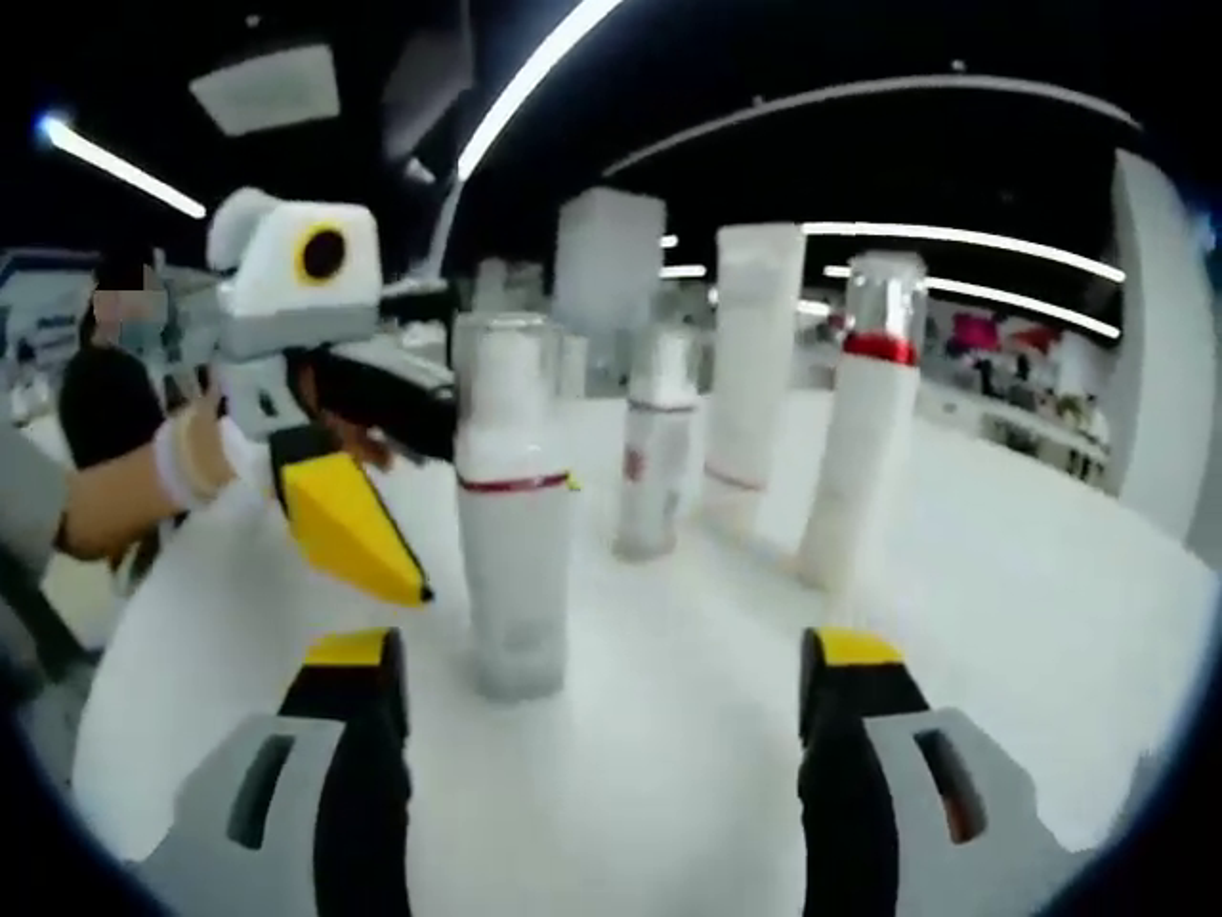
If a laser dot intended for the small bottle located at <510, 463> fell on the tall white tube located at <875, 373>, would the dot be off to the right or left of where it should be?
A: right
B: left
A
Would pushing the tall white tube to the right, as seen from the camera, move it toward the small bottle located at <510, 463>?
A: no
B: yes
A
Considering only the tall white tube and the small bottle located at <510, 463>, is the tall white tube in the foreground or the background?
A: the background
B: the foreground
A
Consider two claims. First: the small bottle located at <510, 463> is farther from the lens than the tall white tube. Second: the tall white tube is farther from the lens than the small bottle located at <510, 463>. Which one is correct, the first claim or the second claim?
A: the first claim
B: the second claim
B
